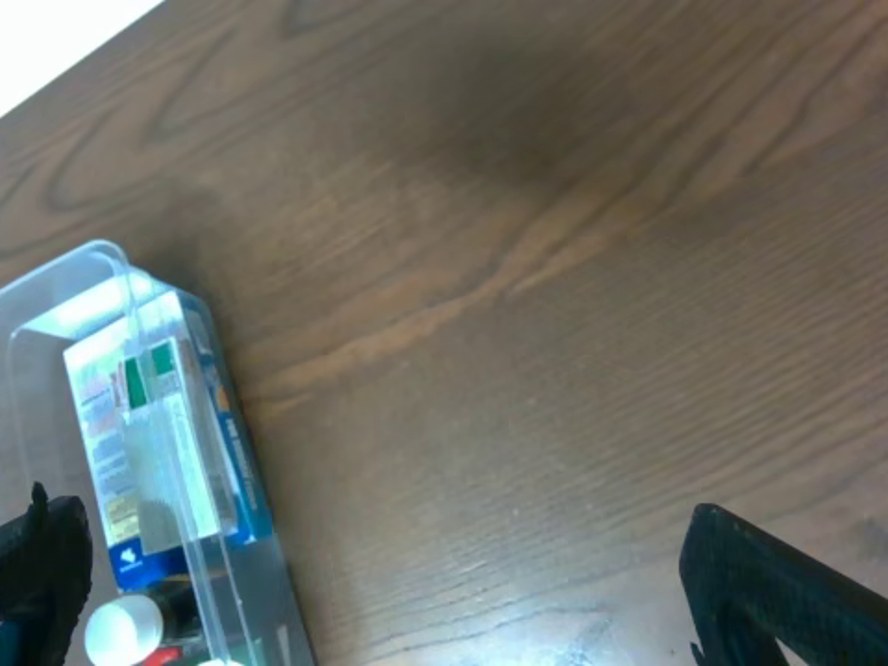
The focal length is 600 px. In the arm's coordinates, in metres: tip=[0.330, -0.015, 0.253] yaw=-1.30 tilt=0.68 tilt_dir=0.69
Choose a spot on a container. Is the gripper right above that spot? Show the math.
Container: at (87, 289)
Where the gripper would land: (534, 472)
Gap right in the image ≈ -0.254 m
Gap up in the image ≈ 0.108 m
Image right, in the arm's axes = (cos(yaw), sin(yaw)) = (cos(-1.30), sin(-1.30)) = (0.267, -0.964)
Image up, in the arm's axes = (-sin(yaw), cos(yaw)) = (0.964, 0.267)
Move = gap right × image right + gap up × image up = -0.254 × (0.267, -0.964) + 0.108 × (0.964, 0.267) = (0.036, 0.274) m
Goal = tip + move = (0.330, -0.015) + (0.036, 0.274) = (0.366, 0.259) m
Distance to move = √(0.036² + 0.274²) = 0.276 m
Lined up (within 0.02 m)? 0.276 ≥ 0.02, so no
